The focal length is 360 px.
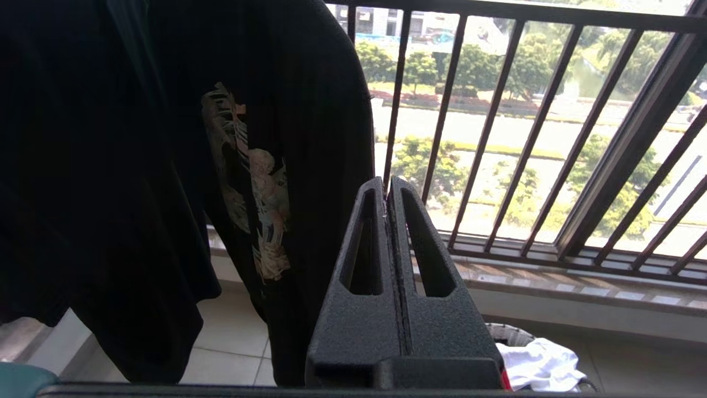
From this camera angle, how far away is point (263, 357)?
1335mm

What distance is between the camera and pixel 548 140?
3.524 feet

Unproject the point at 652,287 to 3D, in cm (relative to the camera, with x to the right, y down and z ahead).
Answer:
(105.8, 29.1, 126.4)

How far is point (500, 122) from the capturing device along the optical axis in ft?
3.427

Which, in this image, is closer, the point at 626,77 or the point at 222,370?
the point at 626,77

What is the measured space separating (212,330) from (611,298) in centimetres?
145.0

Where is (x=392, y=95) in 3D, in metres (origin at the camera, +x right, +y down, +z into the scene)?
(0.113, -0.312, 1.028)

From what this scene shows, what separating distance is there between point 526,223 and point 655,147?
0.430m

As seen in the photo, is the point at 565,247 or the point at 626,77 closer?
the point at 626,77

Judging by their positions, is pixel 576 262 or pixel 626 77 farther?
pixel 576 262

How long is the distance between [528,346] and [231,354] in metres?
1.016

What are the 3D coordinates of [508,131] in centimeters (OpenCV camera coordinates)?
(45.8, -21.5, 105.8)

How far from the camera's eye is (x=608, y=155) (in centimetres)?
108.4

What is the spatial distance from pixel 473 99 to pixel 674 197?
761 millimetres

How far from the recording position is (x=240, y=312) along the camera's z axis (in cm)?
145.8

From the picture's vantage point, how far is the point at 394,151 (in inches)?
44.69

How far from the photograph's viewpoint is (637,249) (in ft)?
4.250

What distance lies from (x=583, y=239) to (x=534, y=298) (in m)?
0.266

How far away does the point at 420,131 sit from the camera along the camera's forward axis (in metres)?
1.087

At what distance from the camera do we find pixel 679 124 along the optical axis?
981 mm

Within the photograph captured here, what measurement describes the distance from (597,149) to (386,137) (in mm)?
638
